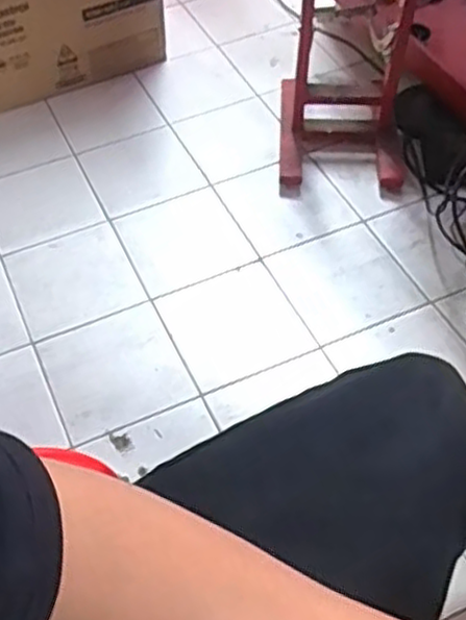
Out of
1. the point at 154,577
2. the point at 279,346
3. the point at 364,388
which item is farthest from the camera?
the point at 279,346

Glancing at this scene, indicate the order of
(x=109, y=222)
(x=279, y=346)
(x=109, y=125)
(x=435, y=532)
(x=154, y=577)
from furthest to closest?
(x=109, y=125) > (x=109, y=222) > (x=279, y=346) > (x=435, y=532) > (x=154, y=577)

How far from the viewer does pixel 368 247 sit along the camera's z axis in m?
1.32

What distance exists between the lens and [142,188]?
1.40 meters

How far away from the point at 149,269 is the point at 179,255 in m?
0.06

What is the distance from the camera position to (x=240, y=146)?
4.799ft

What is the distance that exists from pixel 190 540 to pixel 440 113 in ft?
4.74

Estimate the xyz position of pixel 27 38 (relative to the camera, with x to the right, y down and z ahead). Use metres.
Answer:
(-0.419, -0.555, 1.477)

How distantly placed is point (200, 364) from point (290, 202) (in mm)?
396

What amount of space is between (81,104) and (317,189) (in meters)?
0.56

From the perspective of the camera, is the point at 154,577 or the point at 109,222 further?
the point at 109,222

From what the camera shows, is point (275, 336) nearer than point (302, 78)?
Yes

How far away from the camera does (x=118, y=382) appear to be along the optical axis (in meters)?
1.13

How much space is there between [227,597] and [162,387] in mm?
788

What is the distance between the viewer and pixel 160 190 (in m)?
1.40

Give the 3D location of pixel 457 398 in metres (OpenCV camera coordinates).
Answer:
(0.156, 0.062, 0.536)

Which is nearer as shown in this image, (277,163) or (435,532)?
(435,532)

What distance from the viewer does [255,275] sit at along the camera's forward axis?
1.28 meters

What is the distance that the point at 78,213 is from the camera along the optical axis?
4.477 feet

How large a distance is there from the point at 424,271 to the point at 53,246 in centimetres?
64.8

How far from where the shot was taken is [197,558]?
32.8 cm

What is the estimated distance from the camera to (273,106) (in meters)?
1.59

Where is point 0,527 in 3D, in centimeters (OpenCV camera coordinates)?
(-9.1, 8.5, 28.7)
